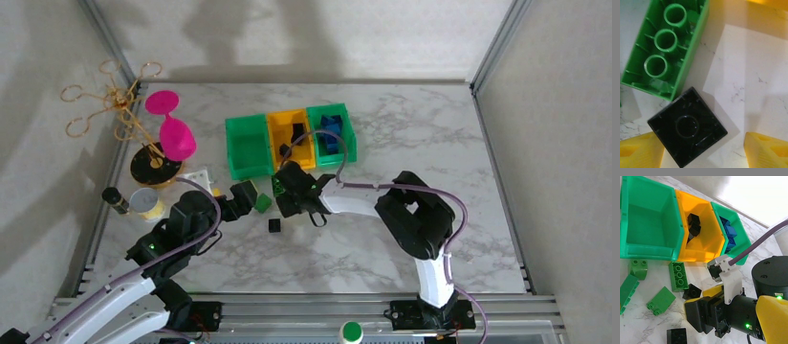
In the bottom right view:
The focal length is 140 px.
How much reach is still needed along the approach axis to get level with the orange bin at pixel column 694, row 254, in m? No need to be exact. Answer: 0.22 m
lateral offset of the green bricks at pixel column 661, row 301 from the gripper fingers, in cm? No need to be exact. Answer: left: 5 cm
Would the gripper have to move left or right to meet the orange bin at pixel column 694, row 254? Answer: right
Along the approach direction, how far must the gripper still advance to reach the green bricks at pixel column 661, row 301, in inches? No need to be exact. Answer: 4 in
